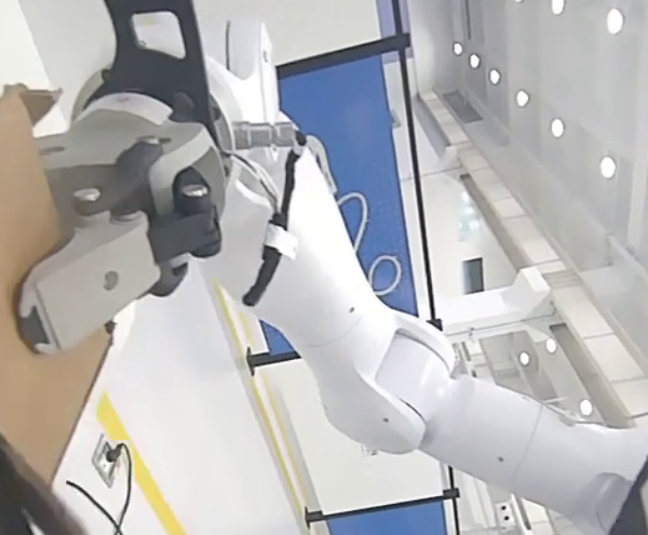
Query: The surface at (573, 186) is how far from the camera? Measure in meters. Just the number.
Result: 6.94
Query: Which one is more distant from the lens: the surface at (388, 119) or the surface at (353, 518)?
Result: surface at (353, 518)
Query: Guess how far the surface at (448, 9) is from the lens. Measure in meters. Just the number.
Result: 7.94
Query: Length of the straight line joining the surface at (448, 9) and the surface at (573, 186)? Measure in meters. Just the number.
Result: 2.64
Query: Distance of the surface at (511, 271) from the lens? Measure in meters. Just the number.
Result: 6.88
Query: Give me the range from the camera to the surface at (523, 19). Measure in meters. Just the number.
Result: 7.29
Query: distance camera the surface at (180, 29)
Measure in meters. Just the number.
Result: 0.27
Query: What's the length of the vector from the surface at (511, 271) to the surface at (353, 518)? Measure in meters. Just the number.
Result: 3.80
